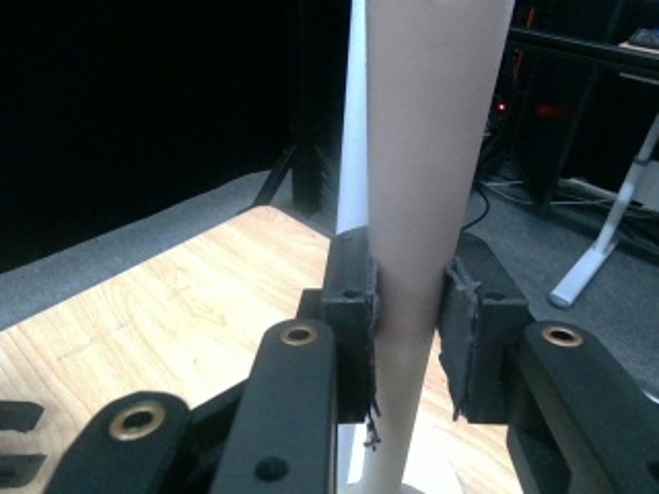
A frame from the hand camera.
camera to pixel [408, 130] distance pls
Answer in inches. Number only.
2.6
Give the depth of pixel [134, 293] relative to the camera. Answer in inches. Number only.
21.4
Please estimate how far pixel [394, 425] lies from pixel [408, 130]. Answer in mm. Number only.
90
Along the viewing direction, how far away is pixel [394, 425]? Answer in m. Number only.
0.125
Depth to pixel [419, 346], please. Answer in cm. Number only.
9.8
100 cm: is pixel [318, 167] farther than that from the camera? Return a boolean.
True
